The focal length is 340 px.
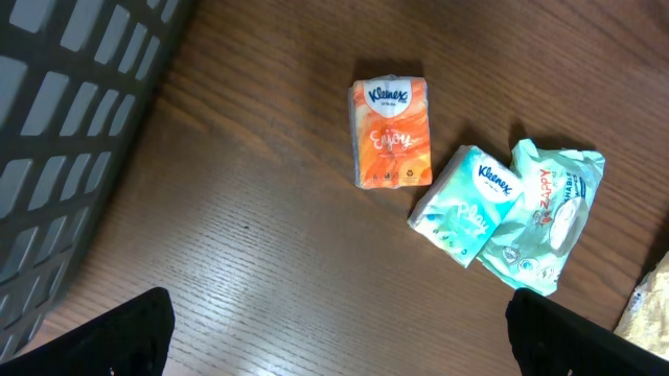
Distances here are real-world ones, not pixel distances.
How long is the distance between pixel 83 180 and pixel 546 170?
29.7cm

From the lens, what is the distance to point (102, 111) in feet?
0.56

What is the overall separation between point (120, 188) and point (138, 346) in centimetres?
20.4

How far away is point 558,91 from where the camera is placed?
10.54 inches

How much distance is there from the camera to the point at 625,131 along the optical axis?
0.28 metres

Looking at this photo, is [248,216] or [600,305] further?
[600,305]

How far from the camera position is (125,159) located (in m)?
0.25

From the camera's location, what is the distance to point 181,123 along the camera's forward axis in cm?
24.7

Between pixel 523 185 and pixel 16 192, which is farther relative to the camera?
pixel 523 185

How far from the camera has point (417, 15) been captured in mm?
253

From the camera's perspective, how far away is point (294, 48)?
24.8cm

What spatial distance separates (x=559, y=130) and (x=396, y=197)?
144 millimetres

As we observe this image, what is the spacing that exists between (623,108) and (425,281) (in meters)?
0.21

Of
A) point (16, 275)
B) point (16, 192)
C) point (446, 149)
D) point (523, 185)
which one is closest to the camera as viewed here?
point (16, 192)

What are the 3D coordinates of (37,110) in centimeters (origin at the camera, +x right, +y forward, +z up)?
(-11.2, 12.6, 3.0)

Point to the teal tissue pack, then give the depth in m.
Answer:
(463, 204), 0.239 m

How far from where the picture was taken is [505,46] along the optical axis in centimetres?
26.1

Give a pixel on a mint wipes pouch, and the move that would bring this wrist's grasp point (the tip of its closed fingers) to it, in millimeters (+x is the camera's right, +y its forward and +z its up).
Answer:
[544, 213], offset (151, 148, 16)

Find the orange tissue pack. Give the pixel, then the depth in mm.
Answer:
[390,133], 231 mm

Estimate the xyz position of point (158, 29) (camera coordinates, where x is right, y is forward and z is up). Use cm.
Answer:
(-10.0, 18.9, 9.0)
